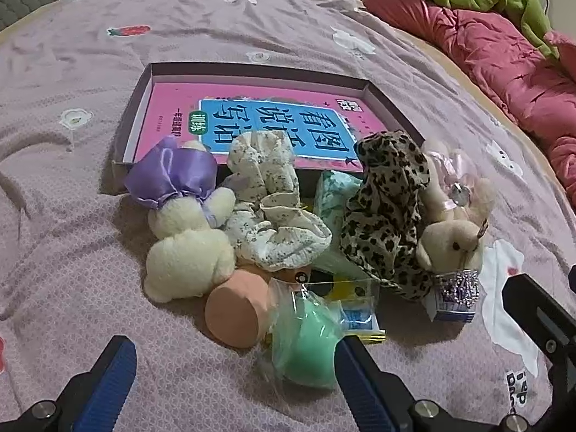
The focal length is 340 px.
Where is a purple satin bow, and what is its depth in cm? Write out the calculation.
Pixel: (169, 170)
Edge pixels: (137, 161), (209, 194)
Size in the image = √((209 - 137)² + (194 - 161)²) = 79 px
Physical size ≈ 5.2 cm
Distance = focal length × physical size / size in the image = 340 × 5.2 / 79 = 22.4 cm
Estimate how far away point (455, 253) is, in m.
0.173
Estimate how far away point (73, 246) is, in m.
0.213
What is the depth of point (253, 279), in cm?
19.0
